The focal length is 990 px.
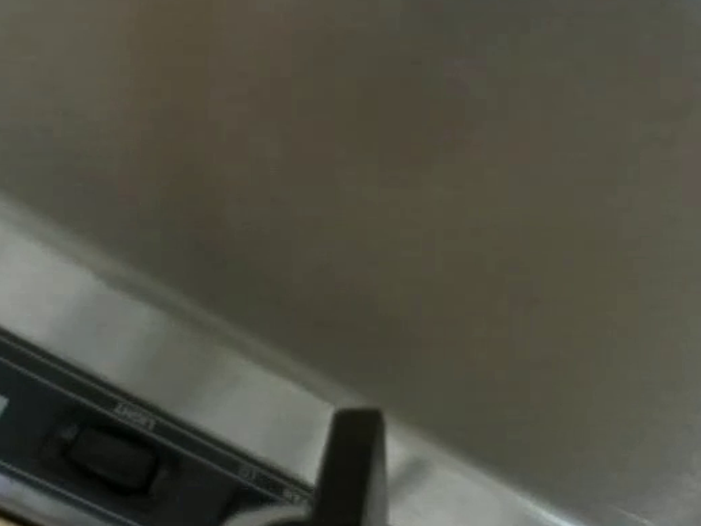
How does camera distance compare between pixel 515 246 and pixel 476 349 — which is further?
pixel 476 349

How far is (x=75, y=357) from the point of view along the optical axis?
253 mm

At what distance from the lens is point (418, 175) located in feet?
0.72

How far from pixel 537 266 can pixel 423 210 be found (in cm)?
3.0

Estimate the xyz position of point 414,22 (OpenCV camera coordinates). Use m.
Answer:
(0.013, -0.046, 0.197)

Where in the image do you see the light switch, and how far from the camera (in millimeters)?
(111, 458), 246 millimeters

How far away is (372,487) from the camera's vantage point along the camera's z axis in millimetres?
131

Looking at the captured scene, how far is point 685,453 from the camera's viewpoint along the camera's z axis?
0.858 ft

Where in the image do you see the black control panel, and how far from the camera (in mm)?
(27, 401), 245 mm

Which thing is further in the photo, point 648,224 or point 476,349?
point 476,349

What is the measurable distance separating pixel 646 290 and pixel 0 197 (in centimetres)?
15.6

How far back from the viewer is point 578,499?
28.5 centimetres

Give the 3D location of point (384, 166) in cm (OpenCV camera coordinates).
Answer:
(0.8, -2.1, 22.1)

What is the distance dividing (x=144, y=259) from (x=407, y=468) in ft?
0.30

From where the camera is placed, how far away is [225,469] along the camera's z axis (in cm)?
25.8

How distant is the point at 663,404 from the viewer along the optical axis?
250 millimetres

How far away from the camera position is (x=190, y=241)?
0.25 metres

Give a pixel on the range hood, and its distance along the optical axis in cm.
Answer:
[480, 199], 22.1 cm

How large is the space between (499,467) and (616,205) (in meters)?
0.10

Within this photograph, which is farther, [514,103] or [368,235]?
[368,235]
